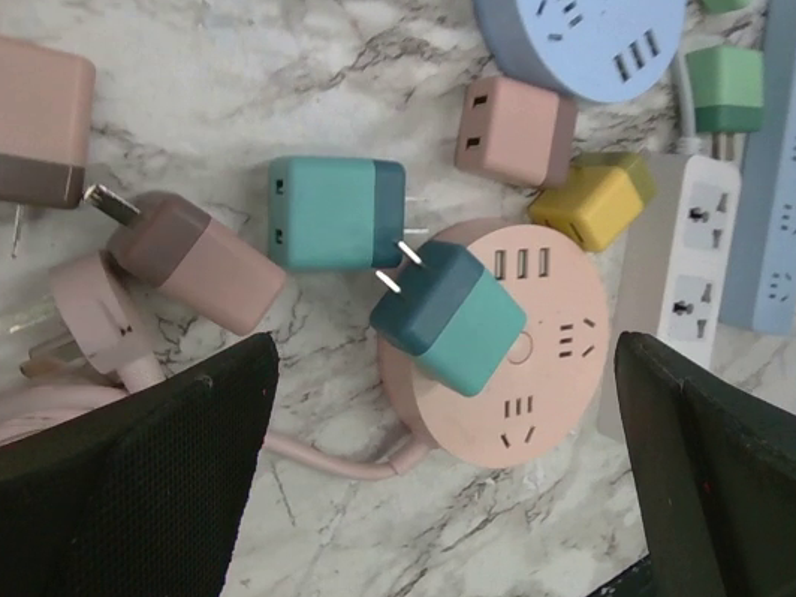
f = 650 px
- If this image were mirrored left-to-right, would the pink round socket then be to the left or right of the teal adapter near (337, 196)?
= left
- From the camera's view, which of the two is not the leftmost: the pink round socket or the teal adapter?
= the pink round socket
